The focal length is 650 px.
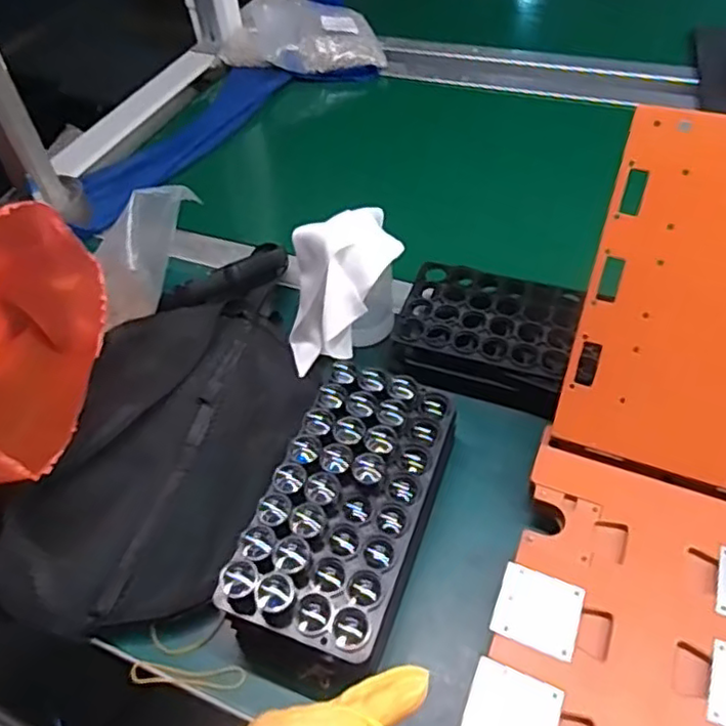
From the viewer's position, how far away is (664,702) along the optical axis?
1.211 ft

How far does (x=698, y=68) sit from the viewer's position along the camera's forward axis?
0.843m

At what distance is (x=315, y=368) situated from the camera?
1.845 ft

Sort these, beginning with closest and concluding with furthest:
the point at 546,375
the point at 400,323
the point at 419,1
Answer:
the point at 546,375, the point at 400,323, the point at 419,1

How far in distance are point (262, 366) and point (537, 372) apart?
0.746ft

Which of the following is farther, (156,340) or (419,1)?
(419,1)

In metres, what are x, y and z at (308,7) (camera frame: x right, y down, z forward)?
(-0.087, -0.569, 0.998)

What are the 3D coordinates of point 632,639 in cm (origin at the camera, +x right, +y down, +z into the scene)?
(15.6, 15.9, 38.9)

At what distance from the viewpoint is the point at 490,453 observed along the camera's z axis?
50.8cm

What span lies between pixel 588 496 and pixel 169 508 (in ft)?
0.995

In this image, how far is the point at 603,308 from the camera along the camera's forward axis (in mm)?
444

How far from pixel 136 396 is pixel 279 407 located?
0.115 meters

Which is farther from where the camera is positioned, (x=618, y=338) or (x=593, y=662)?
(x=618, y=338)

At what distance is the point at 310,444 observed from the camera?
45.0 cm

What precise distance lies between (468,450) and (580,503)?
9.6cm

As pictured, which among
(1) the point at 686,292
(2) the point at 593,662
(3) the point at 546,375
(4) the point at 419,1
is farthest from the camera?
(4) the point at 419,1

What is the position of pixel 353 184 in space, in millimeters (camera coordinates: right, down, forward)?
(-16, -311, 1106)

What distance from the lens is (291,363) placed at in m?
0.565

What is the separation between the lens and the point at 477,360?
52.5 centimetres

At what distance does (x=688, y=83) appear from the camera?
83.4 cm

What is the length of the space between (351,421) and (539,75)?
0.674 m

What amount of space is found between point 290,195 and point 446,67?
1.134ft

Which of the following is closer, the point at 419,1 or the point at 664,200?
the point at 664,200
